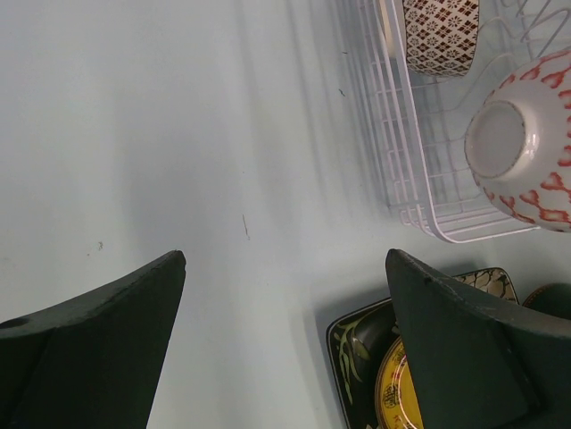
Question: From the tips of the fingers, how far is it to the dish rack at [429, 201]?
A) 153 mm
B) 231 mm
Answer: A)

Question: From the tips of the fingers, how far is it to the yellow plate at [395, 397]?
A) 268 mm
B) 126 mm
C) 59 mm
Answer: A)

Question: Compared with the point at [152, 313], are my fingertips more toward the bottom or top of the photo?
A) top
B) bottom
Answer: A)

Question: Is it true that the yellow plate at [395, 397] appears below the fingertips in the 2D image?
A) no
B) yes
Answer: B)

